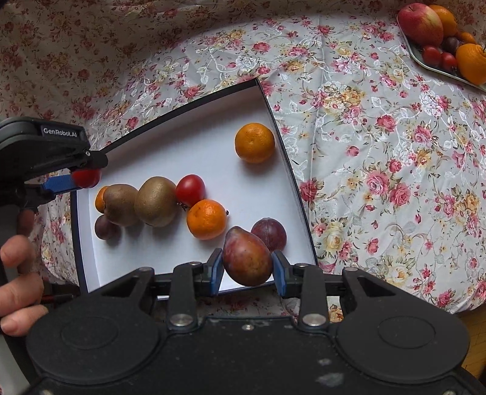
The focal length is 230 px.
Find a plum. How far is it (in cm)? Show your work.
Location: (269, 229)
Edge pixels: (258, 220), (284, 246)
Apparent span = √((284 - 258)² + (246 - 220)²) = 37 px
Physical span ≈ 3.4 cm
Depth = focal length × physical span / apparent span = 230 × 3.4 / 37 = 21.1 cm
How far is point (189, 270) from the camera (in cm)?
8.7
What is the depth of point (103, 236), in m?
0.258
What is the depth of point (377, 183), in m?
0.212
